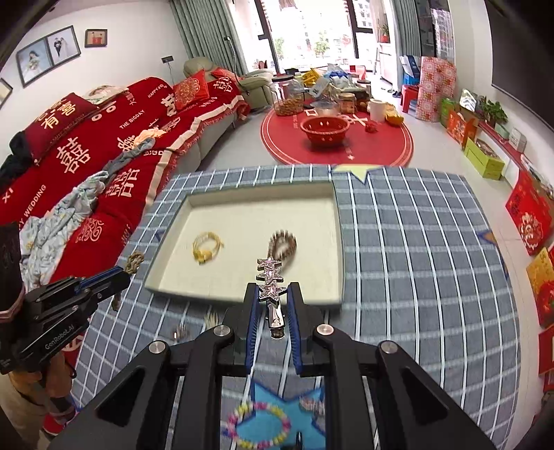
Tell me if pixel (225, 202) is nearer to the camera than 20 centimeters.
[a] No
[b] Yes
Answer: [a] No
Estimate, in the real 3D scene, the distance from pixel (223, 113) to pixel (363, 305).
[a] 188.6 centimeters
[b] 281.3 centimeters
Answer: [a] 188.6 centimeters
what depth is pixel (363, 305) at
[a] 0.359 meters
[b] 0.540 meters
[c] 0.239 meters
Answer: [c] 0.239 meters
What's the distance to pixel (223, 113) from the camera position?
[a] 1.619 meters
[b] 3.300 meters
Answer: [a] 1.619 meters
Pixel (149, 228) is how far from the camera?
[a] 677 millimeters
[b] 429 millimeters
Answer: [b] 429 millimeters
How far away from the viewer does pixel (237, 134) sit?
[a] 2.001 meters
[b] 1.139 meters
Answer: [a] 2.001 meters
